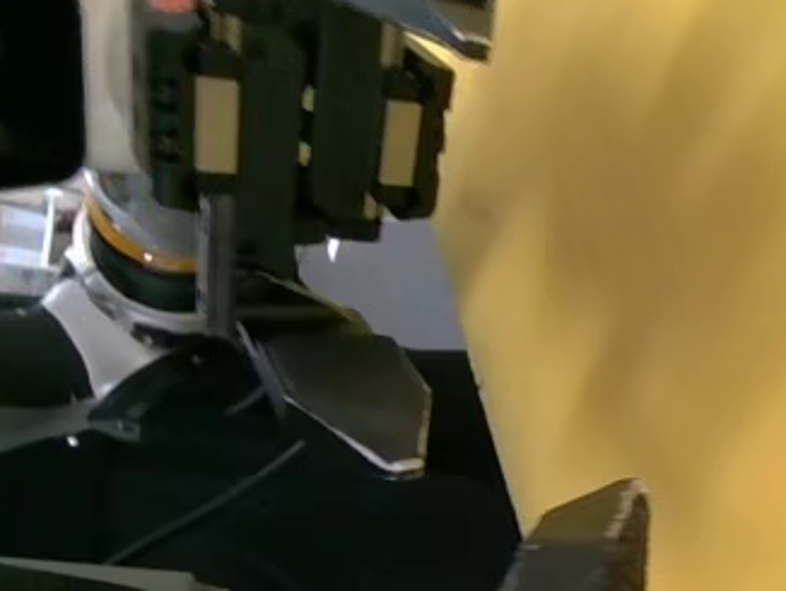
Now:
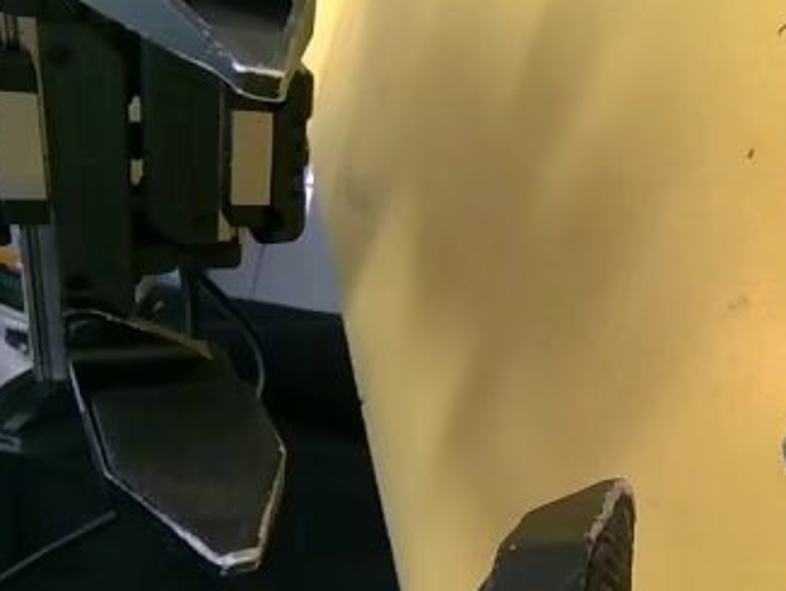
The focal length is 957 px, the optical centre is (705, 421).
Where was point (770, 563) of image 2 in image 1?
out of view
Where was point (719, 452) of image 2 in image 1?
out of view
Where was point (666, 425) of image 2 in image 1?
out of view
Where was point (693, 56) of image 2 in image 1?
out of view
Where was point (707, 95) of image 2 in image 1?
out of view
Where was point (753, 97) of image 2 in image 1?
out of view
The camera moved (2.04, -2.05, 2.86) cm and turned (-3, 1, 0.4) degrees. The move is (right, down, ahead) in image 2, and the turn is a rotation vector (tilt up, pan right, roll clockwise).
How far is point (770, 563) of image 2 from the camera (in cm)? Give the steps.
Same point in image 1: out of view, so can't triangulate
Depth by eye ≈ 12.1 cm
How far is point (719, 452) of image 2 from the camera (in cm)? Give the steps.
Same point in image 1: out of view, so can't triangulate
Depth by eye ≈ 13.0 cm
